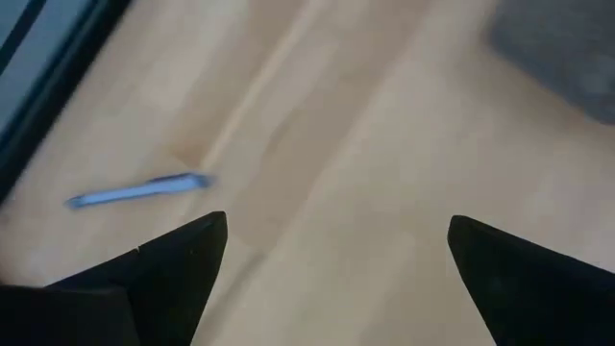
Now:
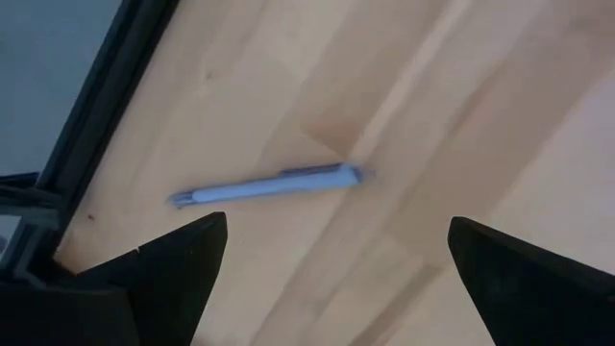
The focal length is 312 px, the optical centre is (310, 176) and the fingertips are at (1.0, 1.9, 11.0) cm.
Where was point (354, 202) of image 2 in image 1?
[201, 202]
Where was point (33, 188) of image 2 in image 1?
out of view
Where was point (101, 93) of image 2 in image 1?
[27, 121]
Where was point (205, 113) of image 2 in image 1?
[103, 138]
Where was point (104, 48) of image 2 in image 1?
[34, 82]
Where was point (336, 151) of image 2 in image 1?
[187, 165]
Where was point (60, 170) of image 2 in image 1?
out of view
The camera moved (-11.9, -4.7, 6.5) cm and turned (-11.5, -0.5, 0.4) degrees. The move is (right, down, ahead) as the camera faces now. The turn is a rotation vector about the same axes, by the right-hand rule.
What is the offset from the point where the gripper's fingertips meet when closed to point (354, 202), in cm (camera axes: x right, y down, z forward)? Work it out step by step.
Match in image 1: (201, 202)
Lens distortion: small
With the camera's turn undone = (201, 202) rotated by (11.5, 0.5, -0.4) degrees = (204, 140)
Parallax in x = 204 − 354 = -150 px
Pixels from centre = 204 − 310 = -106 px
Depth = (focal length × move right − pixels from centre × move ahead) / parallax = (312 × (-11.9) − (-106) × 6.5) / (-150) = (-3712.8 − (-689)) / (-150) = -3023.8 / (-150) = 20.2 cm
Right of the camera = (x − centre x) × depth / focal length = (354 − 310) × 20.2 / 312 = 2.8 cm
Down from the camera = (y − centre y) × depth / focal length = (202 − 176) × 20.2 / 312 = 1.7 cm
From the fingertips = (right, down, depth) − fingertips = (2.8, 1.7, 20.2) − (1.0, 1.9, 11.0) = (1.8, -0.2, 9.2) cm
Is that point where the fingertips would close? no
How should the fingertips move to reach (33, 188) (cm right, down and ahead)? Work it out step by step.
Match in image 1: out of view, so can't triangulate
Depth ≈ 21.2 cm
Right of the camera ≈ -19.1 cm
Down from the camera ≈ 0.9 cm
From the fingertips = (right, down, depth) − fingertips = (-19.1, 0.9, 21.2) − (1.0, 1.9, 11.0) = (-20.1, -1.0, 10.2) cm
Is that point where the fingertips would close? no
